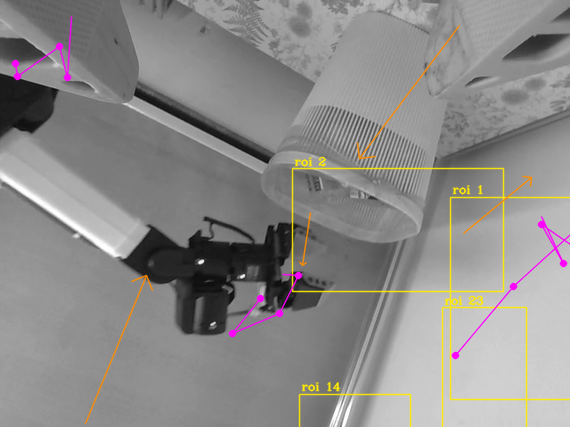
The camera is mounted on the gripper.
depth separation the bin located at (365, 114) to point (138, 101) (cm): 27.8
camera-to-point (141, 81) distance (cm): 78.8
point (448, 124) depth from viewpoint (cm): 73.5
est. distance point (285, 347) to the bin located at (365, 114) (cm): 55.3
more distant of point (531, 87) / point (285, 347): point (285, 347)
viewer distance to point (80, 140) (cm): 72.5
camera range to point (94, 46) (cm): 7.4
